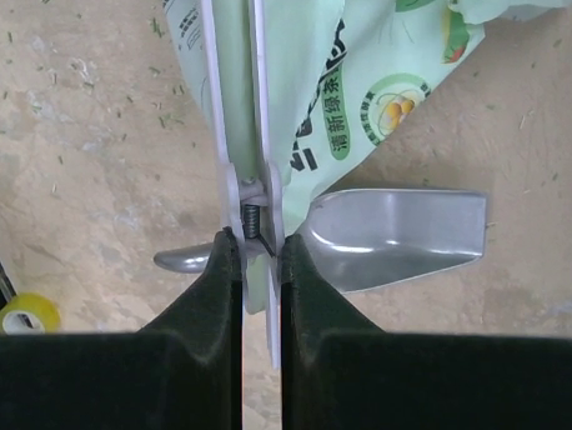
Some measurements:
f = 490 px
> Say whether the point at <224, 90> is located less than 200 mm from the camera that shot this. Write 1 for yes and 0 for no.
1
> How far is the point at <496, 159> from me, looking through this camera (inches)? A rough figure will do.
14 in
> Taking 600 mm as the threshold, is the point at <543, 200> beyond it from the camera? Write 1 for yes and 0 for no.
0
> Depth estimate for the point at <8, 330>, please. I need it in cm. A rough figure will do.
41 cm
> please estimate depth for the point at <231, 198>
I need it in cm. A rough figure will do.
14 cm
